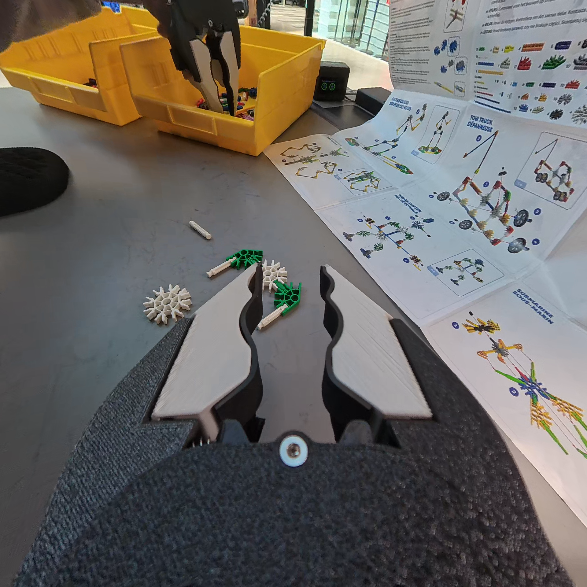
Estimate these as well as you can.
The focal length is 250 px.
(1) Do you think the surface at <298, 3> or the white snowflake connector at <273, 273> is closer to the camera?
Solution: the white snowflake connector at <273, 273>
(2) Do you think the loose white rod at <200, 229> or the folded instruction sheet at <444, 190> is closer to the camera?
Solution: the loose white rod
(3) Do you think the surface at <55, 114> or the grey table at <127, 190> is closer to the camera?
Solution: the grey table at <127, 190>
